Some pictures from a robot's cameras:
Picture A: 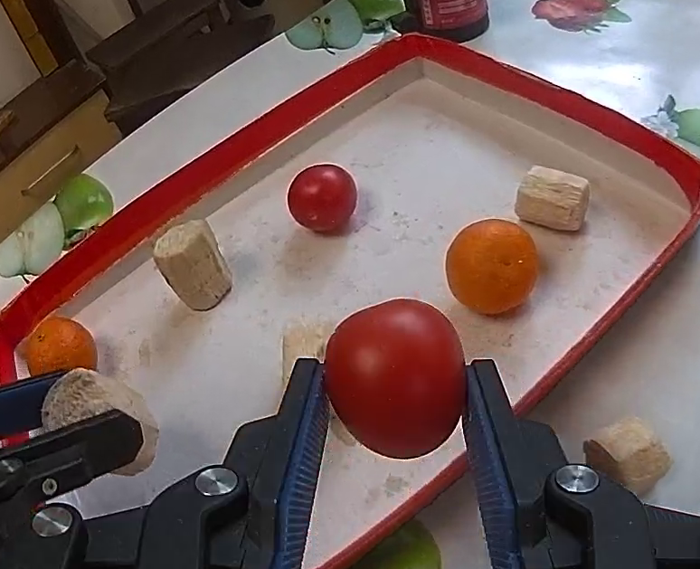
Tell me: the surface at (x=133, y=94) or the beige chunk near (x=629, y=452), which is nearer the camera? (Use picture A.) Closer: the beige chunk near (x=629, y=452)
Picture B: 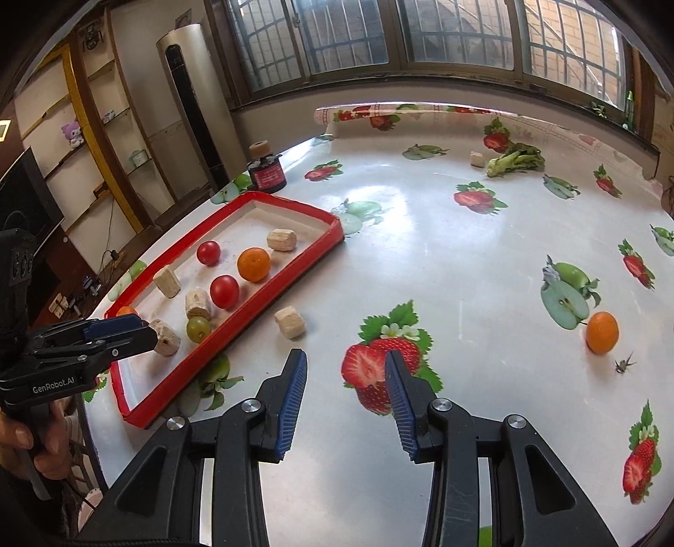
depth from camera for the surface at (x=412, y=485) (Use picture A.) Its depth is about 18.2 centimeters.
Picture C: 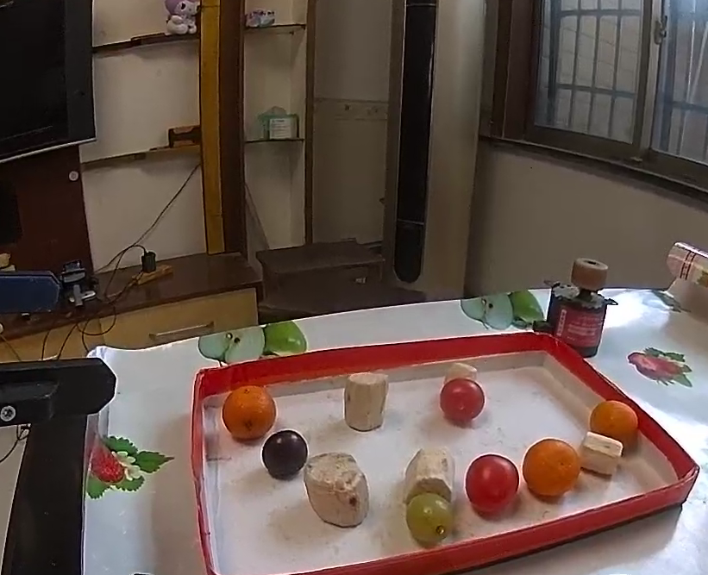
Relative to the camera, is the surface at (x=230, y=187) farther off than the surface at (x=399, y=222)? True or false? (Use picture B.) true
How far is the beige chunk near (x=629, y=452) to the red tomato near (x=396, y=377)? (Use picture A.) 8.6 centimeters or so.
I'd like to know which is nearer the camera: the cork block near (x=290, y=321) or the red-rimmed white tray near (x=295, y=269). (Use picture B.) The cork block is nearer the lens.
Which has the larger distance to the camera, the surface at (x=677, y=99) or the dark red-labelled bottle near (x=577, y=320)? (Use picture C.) The surface at (x=677, y=99) lies farther out.
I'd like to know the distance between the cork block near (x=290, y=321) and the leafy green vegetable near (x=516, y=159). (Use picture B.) I get 43.7 centimeters.
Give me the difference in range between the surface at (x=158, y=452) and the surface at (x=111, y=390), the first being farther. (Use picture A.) It's 4.2 centimeters farther away.
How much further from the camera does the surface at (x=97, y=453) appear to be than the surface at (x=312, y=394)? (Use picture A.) 4.4 centimeters, approximately.
